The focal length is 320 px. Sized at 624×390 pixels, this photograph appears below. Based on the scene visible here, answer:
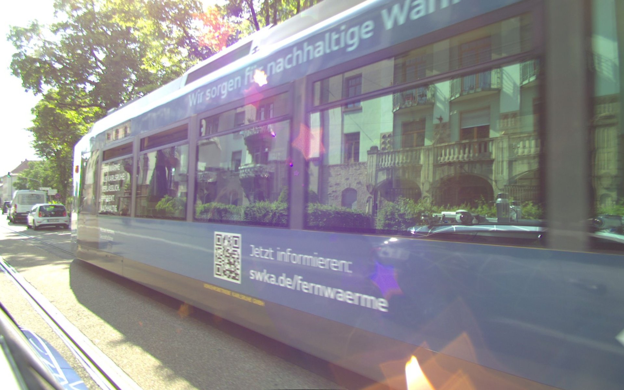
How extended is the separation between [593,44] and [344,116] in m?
1.44

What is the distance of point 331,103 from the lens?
249 centimetres

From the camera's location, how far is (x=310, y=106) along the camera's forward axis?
2.67m

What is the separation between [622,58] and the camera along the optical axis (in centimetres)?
141

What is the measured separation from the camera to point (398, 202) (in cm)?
228

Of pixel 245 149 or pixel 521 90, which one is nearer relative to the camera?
pixel 521 90

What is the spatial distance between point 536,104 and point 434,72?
2406 millimetres

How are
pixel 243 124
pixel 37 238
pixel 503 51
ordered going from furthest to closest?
pixel 37 238 → pixel 243 124 → pixel 503 51

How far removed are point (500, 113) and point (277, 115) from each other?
9.09ft

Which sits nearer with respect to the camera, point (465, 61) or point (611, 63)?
point (611, 63)

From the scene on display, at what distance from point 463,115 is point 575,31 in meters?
2.59

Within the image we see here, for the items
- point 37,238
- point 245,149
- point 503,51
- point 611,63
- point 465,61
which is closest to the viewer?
point 611,63

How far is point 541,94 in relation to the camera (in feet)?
11.4

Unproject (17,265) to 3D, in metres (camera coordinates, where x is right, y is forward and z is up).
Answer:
(-6.90, 7.72, -1.65)

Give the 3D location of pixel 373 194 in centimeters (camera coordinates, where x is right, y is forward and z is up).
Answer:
(48, 232, 0)

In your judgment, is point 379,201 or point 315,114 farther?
point 315,114

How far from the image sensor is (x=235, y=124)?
3355 millimetres

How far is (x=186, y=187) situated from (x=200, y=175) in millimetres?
469

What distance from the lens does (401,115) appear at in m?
4.49

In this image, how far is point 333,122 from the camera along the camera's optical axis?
2548mm

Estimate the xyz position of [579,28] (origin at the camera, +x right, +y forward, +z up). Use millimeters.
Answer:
(1290, 1534, 761)

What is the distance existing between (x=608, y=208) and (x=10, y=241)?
57.9 ft

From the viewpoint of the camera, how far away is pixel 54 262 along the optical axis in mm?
8131
